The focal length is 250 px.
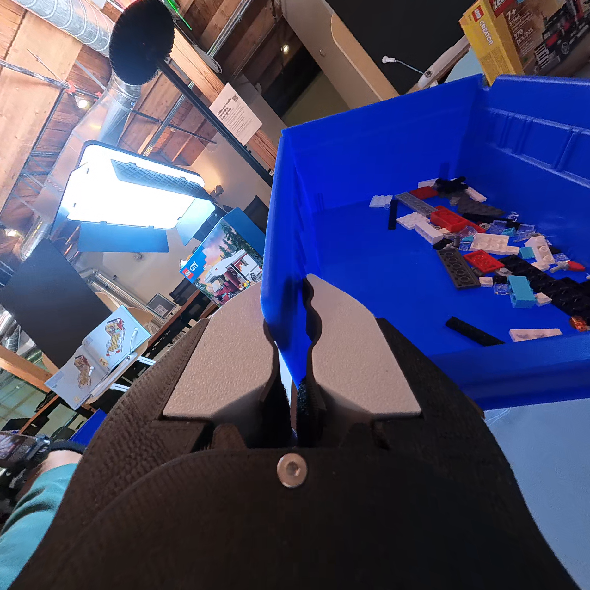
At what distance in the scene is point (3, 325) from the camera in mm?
3796

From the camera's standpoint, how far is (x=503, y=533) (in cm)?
4.2

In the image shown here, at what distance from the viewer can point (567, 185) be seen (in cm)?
17.8

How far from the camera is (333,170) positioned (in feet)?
1.020

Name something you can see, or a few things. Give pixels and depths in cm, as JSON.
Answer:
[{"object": "teal sleeve", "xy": [21, 517], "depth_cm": 21.7}, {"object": "blue bin", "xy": [369, 175], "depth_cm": 31.3}]

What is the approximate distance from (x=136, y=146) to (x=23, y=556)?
217.53 inches

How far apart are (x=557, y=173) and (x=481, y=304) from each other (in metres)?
0.106

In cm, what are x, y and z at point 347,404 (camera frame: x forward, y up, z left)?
(6.6, -2.8, -1.3)

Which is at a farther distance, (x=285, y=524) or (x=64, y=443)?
(x=64, y=443)

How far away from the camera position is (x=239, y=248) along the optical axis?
2.045ft

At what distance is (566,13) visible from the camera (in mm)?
386

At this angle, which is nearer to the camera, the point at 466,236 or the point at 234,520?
the point at 234,520

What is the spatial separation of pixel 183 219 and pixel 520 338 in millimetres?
822

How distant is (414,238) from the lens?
259mm

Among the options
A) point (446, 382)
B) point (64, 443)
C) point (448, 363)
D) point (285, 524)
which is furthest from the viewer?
point (64, 443)

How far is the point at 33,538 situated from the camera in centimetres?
20.9

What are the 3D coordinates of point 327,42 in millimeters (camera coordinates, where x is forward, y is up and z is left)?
(4223, 4194, -525)

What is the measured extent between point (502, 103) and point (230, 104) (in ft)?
9.165
